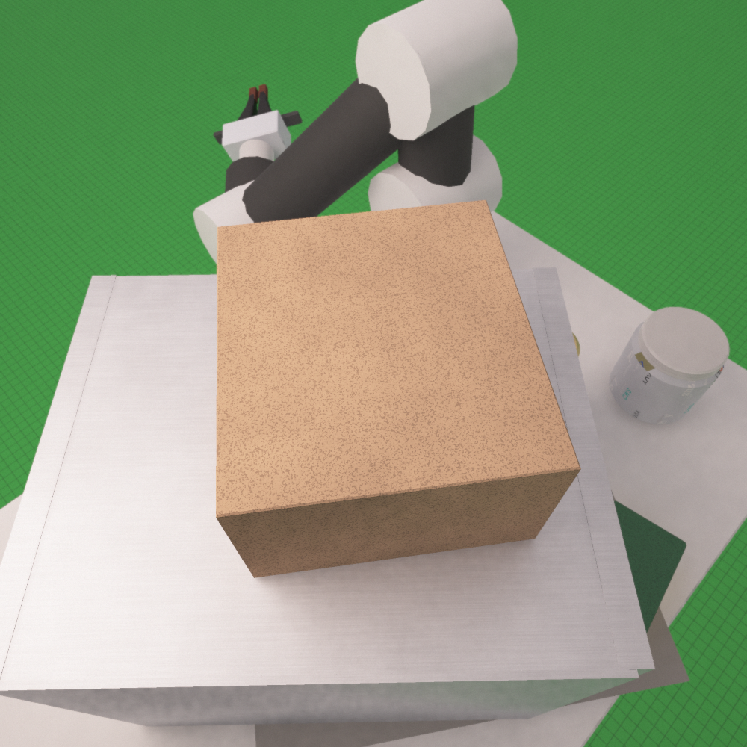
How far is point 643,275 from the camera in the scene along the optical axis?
1.88 metres

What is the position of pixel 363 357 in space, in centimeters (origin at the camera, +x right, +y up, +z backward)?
(-0.5, 0.7, -27.9)

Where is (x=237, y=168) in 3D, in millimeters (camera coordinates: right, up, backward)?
(-152, 229, -680)

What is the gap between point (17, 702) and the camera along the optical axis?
0.51 metres

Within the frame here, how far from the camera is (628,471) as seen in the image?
0.61m

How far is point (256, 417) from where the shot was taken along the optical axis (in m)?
0.26

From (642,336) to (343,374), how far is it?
420 mm

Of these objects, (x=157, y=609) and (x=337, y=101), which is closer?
(x=157, y=609)

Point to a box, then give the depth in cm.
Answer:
(379, 391), 26.9 cm

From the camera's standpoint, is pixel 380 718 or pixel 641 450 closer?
pixel 380 718

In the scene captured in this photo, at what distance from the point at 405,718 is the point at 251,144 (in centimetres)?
60.6

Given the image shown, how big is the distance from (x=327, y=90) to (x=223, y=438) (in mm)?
2476

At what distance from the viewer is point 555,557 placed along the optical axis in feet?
1.04

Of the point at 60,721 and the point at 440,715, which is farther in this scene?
the point at 60,721

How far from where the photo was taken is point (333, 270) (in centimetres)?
30.9

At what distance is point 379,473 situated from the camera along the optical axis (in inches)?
9.75

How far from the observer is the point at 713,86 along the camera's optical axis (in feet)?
7.99

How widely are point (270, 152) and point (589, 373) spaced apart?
0.45 metres
